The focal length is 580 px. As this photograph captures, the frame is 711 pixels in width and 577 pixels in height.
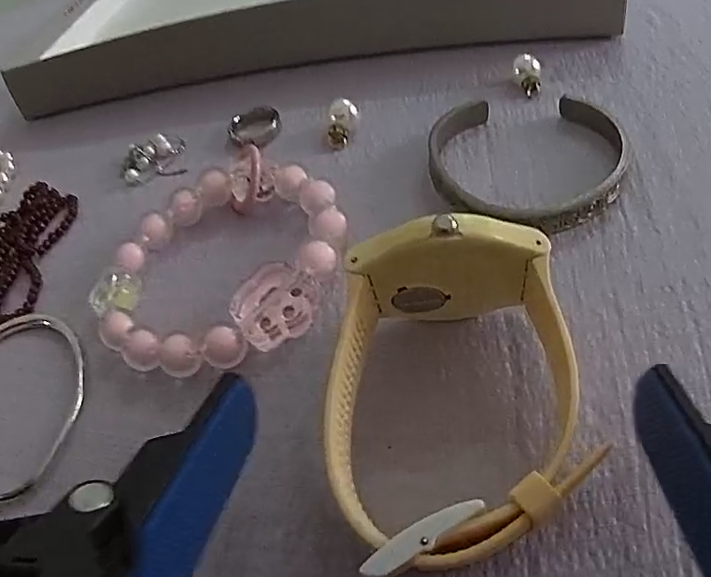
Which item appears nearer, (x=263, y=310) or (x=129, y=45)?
(x=263, y=310)

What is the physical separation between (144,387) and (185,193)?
0.227ft

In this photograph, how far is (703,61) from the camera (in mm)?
202

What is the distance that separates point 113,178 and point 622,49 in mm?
228

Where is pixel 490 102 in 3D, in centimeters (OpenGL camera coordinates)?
(5.1, 7.1, -20.9)

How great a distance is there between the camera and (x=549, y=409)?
0.13 metres

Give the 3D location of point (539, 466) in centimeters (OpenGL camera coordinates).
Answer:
(4.0, -4.1, -12.2)

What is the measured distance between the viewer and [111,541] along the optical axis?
0.07 metres

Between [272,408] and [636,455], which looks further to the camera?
[272,408]

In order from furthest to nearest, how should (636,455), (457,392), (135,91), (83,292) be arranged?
1. (135,91)
2. (83,292)
3. (457,392)
4. (636,455)

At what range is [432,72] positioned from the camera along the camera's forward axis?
0.747ft

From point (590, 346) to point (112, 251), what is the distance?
0.16 m

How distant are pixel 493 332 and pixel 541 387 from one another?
0.02 meters

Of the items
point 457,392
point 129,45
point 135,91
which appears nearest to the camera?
point 457,392

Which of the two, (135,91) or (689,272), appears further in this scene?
(135,91)

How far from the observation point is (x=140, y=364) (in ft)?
0.52

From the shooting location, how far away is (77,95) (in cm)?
27.1

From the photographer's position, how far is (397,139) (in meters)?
0.20

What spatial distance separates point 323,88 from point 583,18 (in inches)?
4.64

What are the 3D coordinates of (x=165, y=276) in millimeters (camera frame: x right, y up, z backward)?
(-63, 3, -185)

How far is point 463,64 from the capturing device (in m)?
0.23

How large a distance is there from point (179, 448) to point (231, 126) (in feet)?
0.53

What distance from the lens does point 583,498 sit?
0.377 feet
